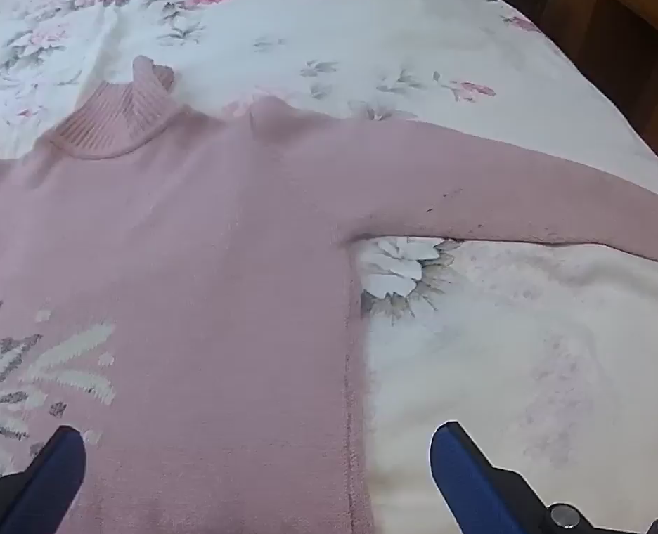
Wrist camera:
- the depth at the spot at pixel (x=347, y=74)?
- 47.2 cm.
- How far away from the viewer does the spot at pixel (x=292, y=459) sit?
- 22.1 cm.
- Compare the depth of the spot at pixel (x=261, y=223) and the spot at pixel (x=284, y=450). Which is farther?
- The spot at pixel (x=261, y=223).
